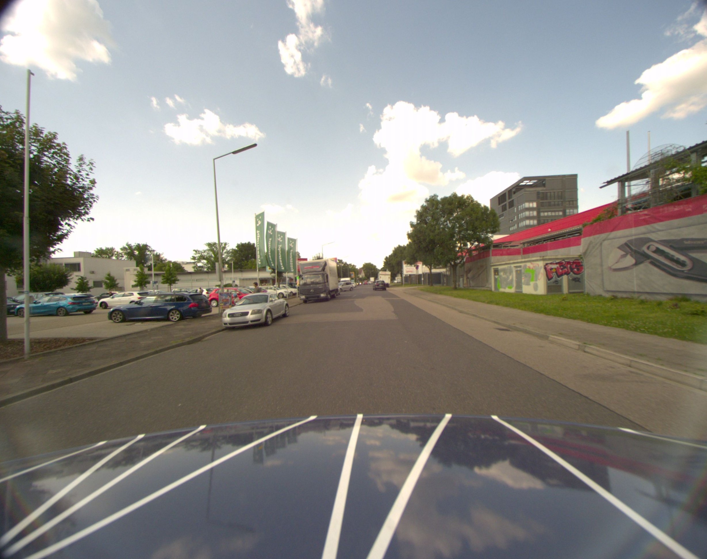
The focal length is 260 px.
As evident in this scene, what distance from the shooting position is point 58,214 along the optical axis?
8650 mm

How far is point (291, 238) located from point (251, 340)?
73.3 ft

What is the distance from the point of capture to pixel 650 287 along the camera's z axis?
10967 mm

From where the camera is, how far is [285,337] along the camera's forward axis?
336 inches

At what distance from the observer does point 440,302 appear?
64.3 ft

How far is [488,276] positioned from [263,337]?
2451 centimetres

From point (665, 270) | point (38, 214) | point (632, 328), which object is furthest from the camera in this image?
point (665, 270)

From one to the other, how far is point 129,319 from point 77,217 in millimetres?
5676

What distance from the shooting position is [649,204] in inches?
428

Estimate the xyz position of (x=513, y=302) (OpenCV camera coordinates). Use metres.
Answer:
(9.24, 1.33, 14.78)

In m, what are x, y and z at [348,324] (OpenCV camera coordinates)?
(-0.20, 1.77, 10.27)

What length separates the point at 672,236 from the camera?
33.1ft

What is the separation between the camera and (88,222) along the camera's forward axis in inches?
366

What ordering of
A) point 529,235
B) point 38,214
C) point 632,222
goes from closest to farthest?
point 38,214, point 632,222, point 529,235

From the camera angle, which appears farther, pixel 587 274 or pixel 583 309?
pixel 587 274

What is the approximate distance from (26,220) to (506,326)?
15691 mm

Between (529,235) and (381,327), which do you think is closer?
(381,327)

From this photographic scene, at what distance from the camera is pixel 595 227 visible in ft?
44.6

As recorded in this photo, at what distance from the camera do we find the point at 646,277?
11099mm

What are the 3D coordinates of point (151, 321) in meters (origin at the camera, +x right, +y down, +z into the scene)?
(-9.61, 2.02, 12.71)

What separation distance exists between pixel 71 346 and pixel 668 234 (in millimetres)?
22388

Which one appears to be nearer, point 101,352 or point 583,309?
point 101,352

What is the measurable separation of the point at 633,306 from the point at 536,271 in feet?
27.4
